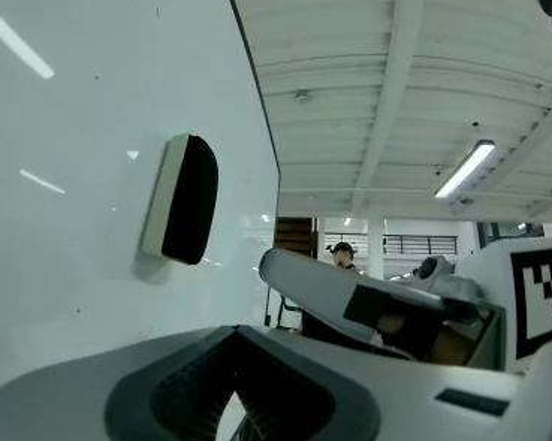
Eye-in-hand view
**Range to pixel (355,132)? Answer in mm. Reply in plain English.**
2242 millimetres from the camera.

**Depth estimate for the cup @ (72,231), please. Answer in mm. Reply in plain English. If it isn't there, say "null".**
null

**Locate an eraser and estimate the distance from the camera (mm). If it isn't there, say "null".**
(181,199), 167 millimetres

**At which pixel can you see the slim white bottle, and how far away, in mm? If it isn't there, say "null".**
null

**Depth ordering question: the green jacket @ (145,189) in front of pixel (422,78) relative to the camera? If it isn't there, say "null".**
null

**I'd like the distance from the camera to pixel (205,97). Answer in mm. Reply in plain English.**
Roughly 251 millimetres from the viewpoint.

